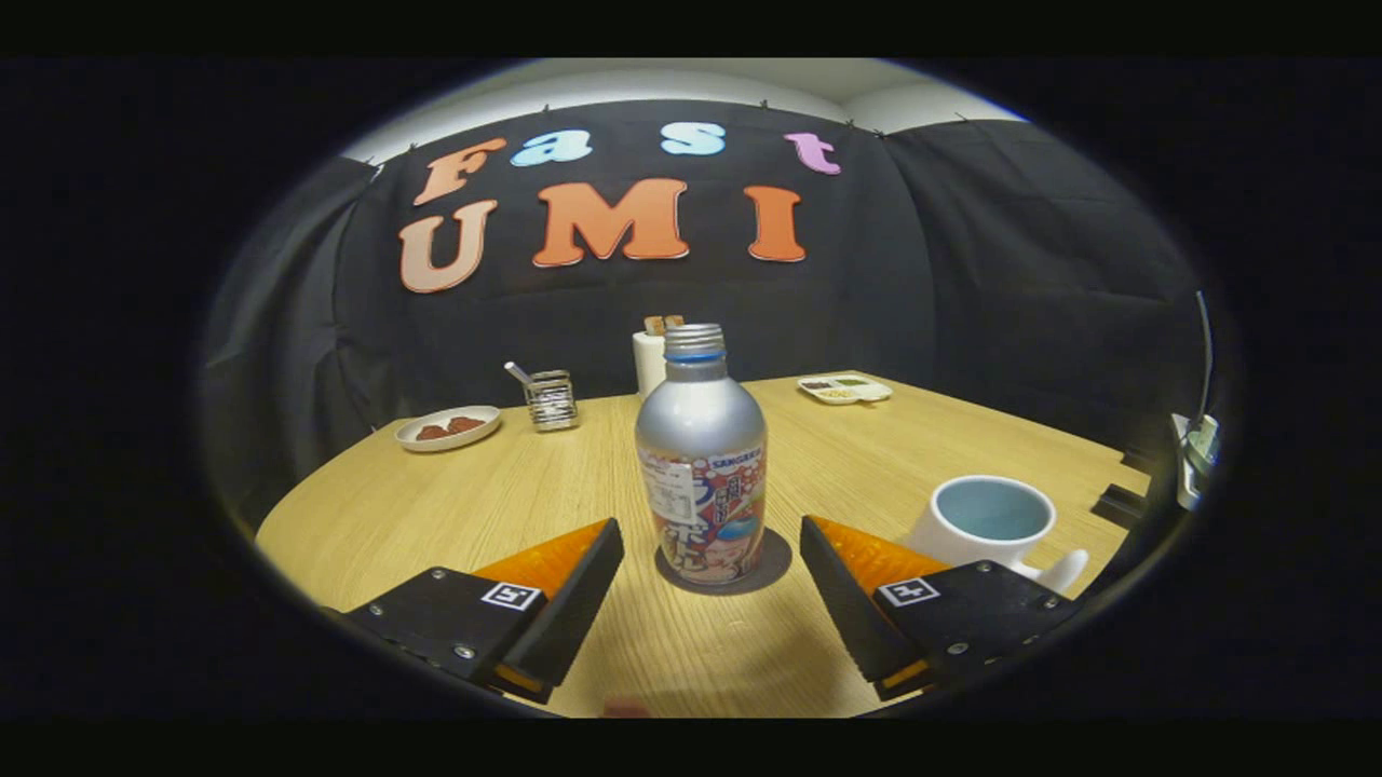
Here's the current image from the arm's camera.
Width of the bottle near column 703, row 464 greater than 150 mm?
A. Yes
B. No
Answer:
B. No
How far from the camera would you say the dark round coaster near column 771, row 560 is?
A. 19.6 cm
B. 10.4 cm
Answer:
A. 19.6 cm
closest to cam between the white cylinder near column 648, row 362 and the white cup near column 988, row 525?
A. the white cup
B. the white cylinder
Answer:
A. the white cup
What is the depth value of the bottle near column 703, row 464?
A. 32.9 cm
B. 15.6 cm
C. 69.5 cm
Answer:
B. 15.6 cm
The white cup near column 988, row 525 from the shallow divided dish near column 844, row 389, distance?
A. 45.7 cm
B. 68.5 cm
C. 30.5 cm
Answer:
A. 45.7 cm
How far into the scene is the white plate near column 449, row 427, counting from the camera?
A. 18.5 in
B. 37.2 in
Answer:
A. 18.5 in
